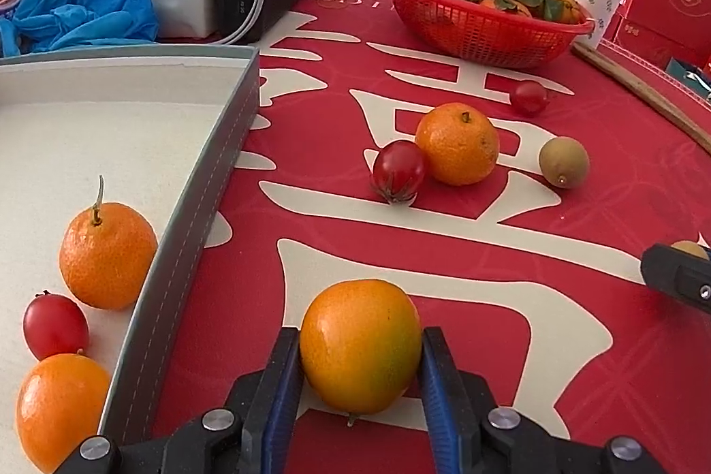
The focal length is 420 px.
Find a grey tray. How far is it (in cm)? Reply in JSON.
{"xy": [196, 207], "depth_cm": 13.0}
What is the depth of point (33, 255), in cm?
13.5
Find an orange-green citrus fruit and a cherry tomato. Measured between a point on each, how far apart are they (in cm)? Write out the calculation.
Orange-green citrus fruit: at (359, 346), depth ≈ 9.9 cm
Cherry tomato: at (54, 326), depth ≈ 10.1 cm
Difference in the image plane ≈ 9.3 cm
Depth difference = 10.1 - 9.9 = 0.2 cm
Distance = √(difference in the image plane² + depth difference²) = √(9.3² + 0.2²) = 9.3 cm
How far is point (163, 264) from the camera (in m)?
0.11
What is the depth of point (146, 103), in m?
0.20
